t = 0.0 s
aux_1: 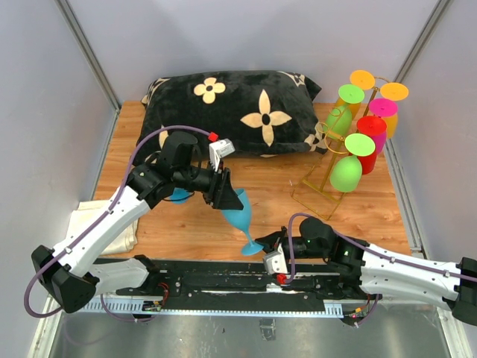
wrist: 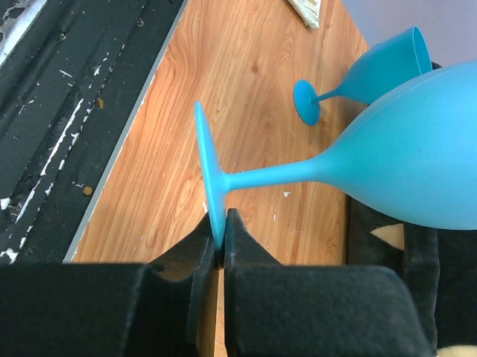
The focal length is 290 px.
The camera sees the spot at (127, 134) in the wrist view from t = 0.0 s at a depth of 251 millimeters.
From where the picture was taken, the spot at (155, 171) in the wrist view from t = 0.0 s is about 266 millimeters away.
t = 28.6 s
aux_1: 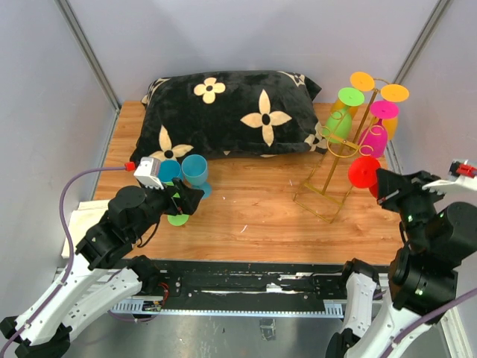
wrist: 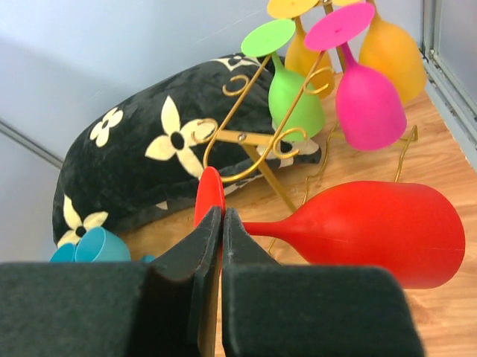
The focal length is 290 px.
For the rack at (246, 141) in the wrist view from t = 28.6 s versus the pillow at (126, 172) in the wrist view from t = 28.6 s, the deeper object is the pillow.
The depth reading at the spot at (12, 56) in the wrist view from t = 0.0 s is 198 millimeters.
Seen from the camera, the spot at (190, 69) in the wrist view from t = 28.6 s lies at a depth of 641 millimeters.
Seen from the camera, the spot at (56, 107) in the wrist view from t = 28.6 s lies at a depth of 871 millimeters.
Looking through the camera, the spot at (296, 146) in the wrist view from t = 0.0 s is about 431 millimeters away.
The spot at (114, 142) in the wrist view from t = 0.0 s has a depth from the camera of 246 millimeters.
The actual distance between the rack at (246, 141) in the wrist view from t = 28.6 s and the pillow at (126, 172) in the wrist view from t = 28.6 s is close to 403 millimeters.
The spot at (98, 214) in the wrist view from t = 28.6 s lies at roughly 678 millimeters from the camera.
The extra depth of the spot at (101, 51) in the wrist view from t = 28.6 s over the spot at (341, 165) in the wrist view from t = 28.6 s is 115 millimeters.
